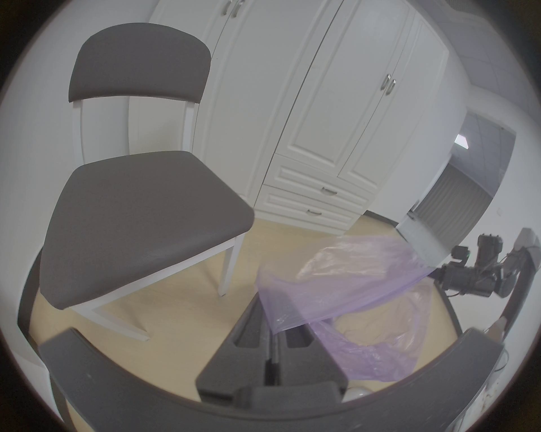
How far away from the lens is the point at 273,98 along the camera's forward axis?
523mm

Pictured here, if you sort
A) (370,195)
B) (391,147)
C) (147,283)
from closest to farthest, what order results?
(147,283), (391,147), (370,195)

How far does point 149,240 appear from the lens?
0.16m

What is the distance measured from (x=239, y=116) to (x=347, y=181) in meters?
0.70

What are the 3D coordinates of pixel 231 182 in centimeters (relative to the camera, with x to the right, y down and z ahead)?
(-21.3, -19.1, 77.8)

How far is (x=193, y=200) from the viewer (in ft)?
0.83

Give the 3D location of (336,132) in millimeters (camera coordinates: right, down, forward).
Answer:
(330, -422, 633)

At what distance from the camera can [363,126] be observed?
605mm

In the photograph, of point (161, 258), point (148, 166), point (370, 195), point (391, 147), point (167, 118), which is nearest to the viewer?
point (161, 258)

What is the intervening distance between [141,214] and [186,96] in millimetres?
364

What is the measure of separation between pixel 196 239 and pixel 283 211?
2.543 feet

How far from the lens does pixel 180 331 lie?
1.199 ft

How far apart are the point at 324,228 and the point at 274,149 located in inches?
27.98

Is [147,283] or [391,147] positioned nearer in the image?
[147,283]

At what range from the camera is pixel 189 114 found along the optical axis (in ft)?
1.18

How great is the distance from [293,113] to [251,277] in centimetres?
77.7

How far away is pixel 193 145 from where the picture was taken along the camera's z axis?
0.62m

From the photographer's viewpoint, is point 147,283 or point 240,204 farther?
point 240,204

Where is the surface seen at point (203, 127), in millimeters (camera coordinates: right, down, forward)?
(-311, -413, 574)

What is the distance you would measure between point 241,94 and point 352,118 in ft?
1.78

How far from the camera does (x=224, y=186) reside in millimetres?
327

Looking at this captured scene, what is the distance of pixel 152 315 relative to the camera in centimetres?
36.1
